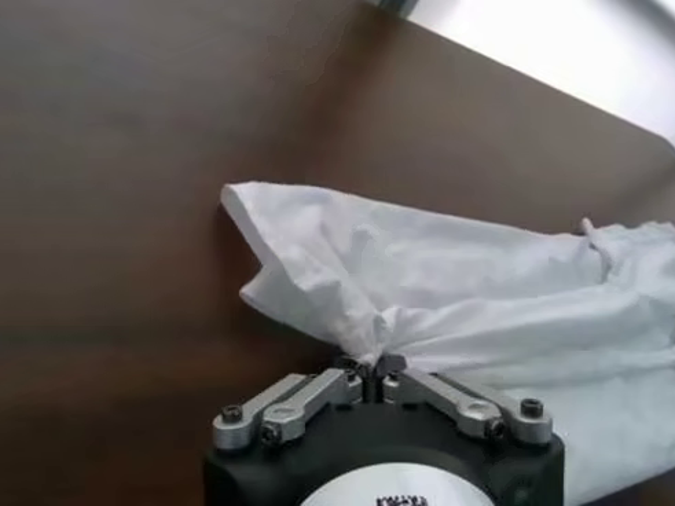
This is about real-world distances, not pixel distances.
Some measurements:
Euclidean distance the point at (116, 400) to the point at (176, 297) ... 6.2 cm.
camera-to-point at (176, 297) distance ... 25.2 cm.
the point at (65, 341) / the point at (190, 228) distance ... 9.4 cm.
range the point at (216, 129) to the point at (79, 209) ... 12.0 cm.
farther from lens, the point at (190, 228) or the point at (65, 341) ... The point at (190, 228).
